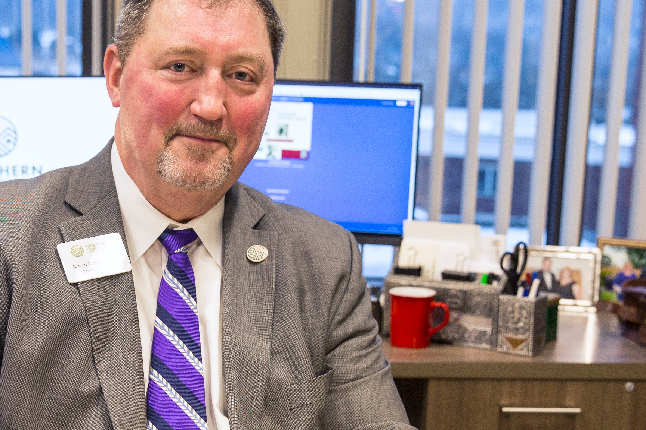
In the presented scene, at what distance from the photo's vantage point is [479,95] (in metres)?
2.54

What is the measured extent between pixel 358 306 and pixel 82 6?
1.63 metres

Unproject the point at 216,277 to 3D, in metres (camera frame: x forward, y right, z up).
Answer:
(1.29, -0.18, -0.11)

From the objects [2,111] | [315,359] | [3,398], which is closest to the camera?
[3,398]

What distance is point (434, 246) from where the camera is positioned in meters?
1.95

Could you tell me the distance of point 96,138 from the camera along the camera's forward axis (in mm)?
2022

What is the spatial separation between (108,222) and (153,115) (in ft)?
0.62

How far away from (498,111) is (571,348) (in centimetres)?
104

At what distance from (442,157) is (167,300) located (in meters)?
1.52

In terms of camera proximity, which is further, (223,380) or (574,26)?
(574,26)

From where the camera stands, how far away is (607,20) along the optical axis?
2594mm

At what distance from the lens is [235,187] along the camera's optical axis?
1387 millimetres

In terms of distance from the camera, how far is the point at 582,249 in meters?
2.19

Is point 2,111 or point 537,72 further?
point 537,72

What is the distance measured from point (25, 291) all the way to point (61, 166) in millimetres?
1025

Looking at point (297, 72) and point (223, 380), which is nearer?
point (223, 380)

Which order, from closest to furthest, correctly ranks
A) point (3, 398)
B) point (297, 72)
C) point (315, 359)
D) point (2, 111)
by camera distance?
point (3, 398), point (315, 359), point (2, 111), point (297, 72)

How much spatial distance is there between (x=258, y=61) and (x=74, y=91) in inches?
37.5

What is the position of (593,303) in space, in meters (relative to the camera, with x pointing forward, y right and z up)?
(2.18, 0.76, -0.25)

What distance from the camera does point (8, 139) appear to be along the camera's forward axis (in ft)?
6.55

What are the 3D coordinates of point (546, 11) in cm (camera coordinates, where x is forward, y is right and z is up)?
(254, 72, 66)

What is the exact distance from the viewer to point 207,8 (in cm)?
118

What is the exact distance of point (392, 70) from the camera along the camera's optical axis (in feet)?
8.27
